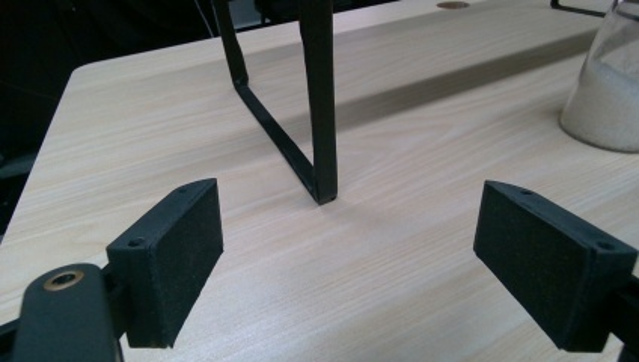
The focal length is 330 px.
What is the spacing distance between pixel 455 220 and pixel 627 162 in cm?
11.7

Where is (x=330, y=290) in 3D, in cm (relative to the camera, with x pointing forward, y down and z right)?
(14.3, 4.8, 0.5)

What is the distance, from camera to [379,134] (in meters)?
0.240

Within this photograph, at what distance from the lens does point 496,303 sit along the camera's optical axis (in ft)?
0.435

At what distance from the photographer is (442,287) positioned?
14.2cm

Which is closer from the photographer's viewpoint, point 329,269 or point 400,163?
point 329,269

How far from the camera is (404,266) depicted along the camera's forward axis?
0.153 meters

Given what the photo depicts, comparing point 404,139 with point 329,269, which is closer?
point 329,269

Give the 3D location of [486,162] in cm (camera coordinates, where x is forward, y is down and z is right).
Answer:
(20.3, -1.2, 10.3)

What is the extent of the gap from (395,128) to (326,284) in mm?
140

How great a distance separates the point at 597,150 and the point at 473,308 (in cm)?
15.0

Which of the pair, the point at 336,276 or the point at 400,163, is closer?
the point at 336,276

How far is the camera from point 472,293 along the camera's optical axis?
0.138m

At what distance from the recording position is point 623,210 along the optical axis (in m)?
0.164

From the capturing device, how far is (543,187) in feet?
0.592

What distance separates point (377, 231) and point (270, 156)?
97 millimetres

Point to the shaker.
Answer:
[606, 91]

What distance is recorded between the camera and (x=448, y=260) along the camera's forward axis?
0.502 feet
